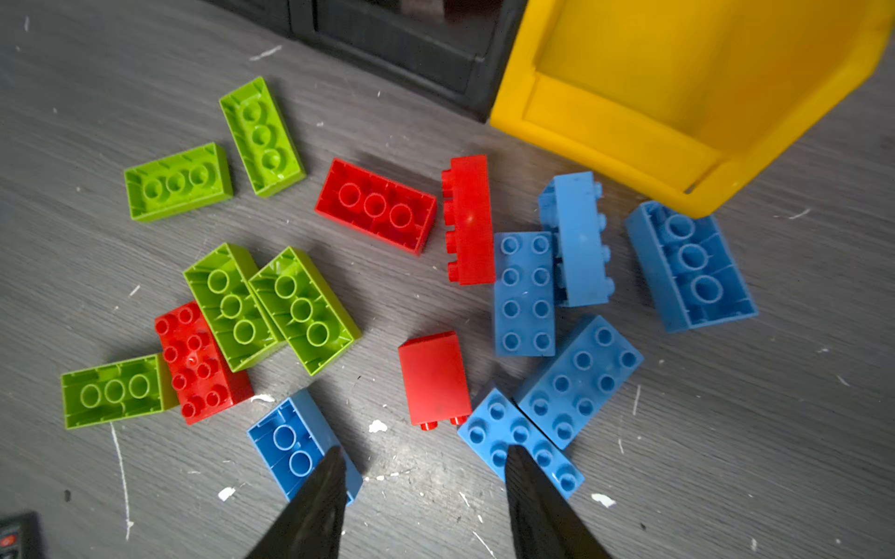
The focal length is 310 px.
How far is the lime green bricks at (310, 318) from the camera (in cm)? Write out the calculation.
Real size ≈ 6.5 cm
Opposite edges: (271, 261), (337, 356)
Size in the image = √((337 - 271)² + (356 - 261)²) = 116 px
Distance = focal length · real size / size in the image = 310 · 6.5 / 116 = 17.4 cm
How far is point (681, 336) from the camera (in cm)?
18.1
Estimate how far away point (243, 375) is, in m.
0.196
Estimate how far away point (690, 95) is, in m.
0.185
